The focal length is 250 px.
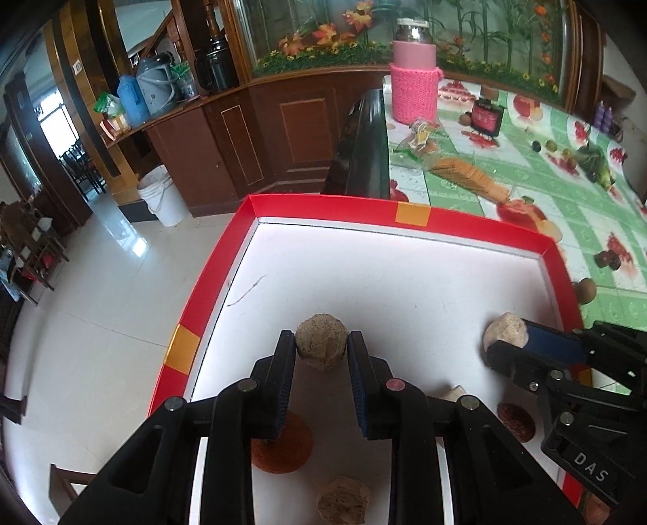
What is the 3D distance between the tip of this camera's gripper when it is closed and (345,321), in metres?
0.02

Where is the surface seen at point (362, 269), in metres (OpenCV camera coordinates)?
(0.028, -0.002, 0.166)

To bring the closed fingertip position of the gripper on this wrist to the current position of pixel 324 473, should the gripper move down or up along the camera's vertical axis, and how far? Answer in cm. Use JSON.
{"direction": "down", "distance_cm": 6.7}

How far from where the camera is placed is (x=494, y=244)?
0.17 metres

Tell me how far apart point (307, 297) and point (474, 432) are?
4.83 inches

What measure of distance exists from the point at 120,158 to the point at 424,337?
6.418 feet

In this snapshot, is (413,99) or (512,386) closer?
(512,386)

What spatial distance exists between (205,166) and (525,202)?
1394 millimetres

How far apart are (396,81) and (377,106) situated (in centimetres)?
10.9

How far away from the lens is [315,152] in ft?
4.08

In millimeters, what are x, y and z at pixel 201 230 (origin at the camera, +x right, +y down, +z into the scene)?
(-739, -264, 1407)

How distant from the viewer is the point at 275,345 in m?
0.14

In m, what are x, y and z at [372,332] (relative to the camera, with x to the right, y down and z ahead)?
(0.030, 0.035, 0.140)

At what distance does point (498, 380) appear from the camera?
0.11 meters

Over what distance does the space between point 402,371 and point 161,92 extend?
142.5 cm

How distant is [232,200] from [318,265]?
53.90 inches

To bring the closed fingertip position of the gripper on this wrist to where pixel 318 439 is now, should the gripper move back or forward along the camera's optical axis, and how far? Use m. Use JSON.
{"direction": "back", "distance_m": 0.023}

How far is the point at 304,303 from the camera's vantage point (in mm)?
155

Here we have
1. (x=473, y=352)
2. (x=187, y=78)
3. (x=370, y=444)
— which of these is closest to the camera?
(x=370, y=444)

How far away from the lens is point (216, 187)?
4.244 ft

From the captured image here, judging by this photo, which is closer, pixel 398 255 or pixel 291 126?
pixel 398 255

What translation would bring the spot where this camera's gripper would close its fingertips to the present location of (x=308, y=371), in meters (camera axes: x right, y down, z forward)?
(-0.007, 0.020, -0.001)

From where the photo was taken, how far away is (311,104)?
100.6cm

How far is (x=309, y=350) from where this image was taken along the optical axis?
115 millimetres

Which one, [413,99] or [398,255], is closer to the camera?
[398,255]

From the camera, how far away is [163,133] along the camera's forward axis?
97.3 cm

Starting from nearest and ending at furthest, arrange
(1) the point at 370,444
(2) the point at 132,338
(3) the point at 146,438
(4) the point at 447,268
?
(3) the point at 146,438, (1) the point at 370,444, (4) the point at 447,268, (2) the point at 132,338
